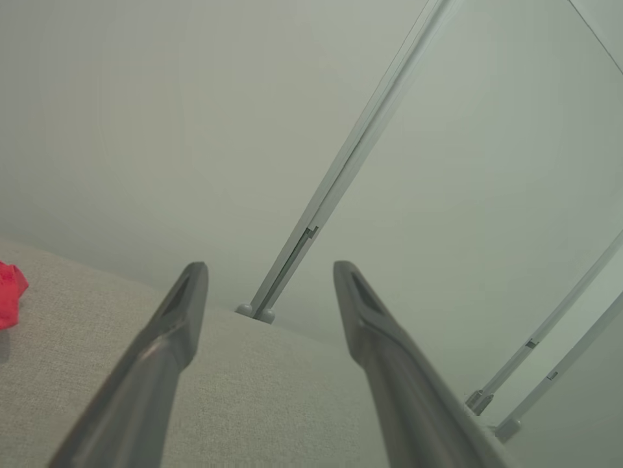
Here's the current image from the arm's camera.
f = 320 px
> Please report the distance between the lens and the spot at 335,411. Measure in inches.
15.5 in.
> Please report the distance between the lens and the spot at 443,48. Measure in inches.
29.1 in.
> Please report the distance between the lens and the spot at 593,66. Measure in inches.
34.7 in.
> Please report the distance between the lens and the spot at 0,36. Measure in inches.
18.3 in.
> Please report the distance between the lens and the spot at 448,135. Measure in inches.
32.4 in.
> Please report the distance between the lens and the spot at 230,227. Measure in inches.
28.4 in.
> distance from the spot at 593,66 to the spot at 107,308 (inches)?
48.2 in.
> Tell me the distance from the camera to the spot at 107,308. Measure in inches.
13.3 in.
